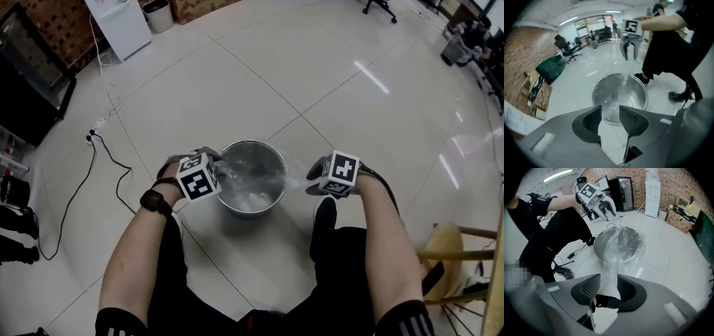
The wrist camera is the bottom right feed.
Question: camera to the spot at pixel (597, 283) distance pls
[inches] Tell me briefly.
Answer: The range from the camera to the spot at pixel (597, 283) is 3.5 inches.

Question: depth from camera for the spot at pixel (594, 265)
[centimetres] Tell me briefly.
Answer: The estimated depth of the spot at pixel (594, 265) from the camera is 53.0 centimetres.

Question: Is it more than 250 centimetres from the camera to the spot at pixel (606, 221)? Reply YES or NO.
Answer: NO

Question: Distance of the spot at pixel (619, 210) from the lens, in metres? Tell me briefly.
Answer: The camera sees the spot at pixel (619, 210) at a depth of 1.370 metres.

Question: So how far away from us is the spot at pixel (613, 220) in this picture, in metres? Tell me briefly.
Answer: The spot at pixel (613, 220) lies at roughly 1.060 metres from the camera.

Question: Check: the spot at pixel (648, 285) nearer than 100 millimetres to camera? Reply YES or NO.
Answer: YES

